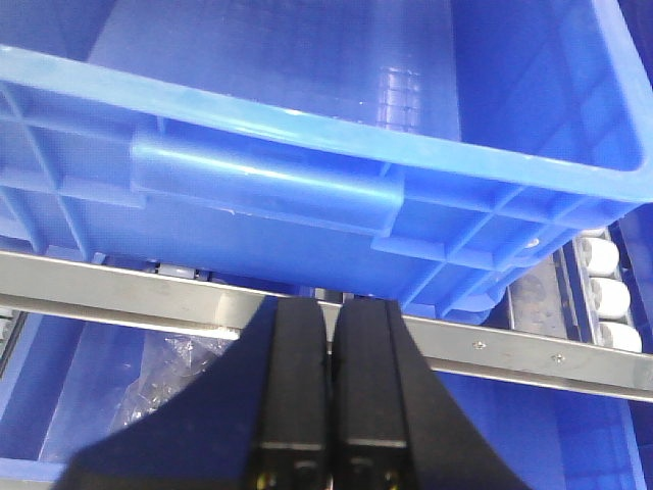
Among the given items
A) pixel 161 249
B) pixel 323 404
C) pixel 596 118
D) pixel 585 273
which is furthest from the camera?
pixel 585 273

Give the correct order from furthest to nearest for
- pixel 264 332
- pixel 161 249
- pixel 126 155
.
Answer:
pixel 161 249
pixel 126 155
pixel 264 332

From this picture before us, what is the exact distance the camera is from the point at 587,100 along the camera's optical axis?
0.252 m

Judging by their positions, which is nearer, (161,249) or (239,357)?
(239,357)

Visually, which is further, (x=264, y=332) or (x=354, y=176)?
(x=354, y=176)

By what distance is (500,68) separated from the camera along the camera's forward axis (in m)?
0.361

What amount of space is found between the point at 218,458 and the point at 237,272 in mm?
242

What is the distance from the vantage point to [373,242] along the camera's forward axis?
245 millimetres

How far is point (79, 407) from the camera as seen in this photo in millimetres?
722

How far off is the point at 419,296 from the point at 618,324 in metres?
0.169

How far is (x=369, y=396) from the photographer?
84mm

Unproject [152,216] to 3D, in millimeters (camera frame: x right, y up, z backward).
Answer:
(-82, 3, -254)

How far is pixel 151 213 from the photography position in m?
0.250

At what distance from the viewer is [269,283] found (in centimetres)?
32.0

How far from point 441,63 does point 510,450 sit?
64.9 cm

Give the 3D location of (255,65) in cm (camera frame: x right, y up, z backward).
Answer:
(-4.9, 12.8, -41.2)

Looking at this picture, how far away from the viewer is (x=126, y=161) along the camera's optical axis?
21.5 cm

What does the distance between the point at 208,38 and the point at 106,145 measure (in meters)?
0.243

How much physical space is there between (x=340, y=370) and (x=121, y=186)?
17.5 cm

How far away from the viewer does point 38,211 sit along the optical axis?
262 millimetres

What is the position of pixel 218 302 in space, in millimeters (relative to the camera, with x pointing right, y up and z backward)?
(-60, -50, -311)

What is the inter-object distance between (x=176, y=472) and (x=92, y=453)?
0.039ft

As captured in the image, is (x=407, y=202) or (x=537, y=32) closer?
(x=407, y=202)
